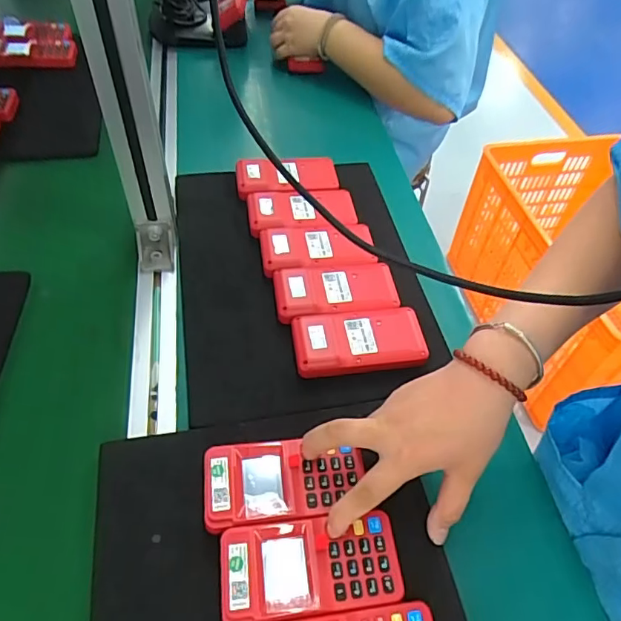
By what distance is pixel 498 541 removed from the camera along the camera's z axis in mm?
395

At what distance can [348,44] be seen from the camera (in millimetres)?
751

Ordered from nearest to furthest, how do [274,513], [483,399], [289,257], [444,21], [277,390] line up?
[483,399]
[274,513]
[277,390]
[289,257]
[444,21]

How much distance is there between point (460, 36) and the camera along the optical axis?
0.657 metres

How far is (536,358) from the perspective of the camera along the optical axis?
34.3 centimetres

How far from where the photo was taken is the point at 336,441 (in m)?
0.368

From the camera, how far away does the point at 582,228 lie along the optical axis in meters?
0.380

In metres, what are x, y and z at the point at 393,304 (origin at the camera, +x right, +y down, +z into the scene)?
(0.083, -0.006, 0.508)

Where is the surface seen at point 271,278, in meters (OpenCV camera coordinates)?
(-0.039, -0.033, 0.529)

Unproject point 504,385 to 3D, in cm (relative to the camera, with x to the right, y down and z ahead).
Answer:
(12.9, 5.0, 33.8)

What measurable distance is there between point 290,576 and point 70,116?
0.619 meters

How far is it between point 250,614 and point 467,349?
0.226 meters

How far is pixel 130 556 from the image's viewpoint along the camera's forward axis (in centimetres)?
37.0

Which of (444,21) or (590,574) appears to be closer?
(590,574)

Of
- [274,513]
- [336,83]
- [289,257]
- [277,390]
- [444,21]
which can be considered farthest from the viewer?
[336,83]

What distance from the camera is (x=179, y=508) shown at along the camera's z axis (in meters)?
0.395

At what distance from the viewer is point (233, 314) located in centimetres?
51.8

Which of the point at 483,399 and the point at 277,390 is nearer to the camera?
the point at 483,399

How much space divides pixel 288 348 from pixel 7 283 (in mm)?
288

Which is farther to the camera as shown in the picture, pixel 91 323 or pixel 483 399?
pixel 91 323

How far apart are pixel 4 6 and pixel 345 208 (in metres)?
1.424

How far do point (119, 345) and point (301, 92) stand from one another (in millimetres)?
515

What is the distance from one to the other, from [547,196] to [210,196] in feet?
3.854
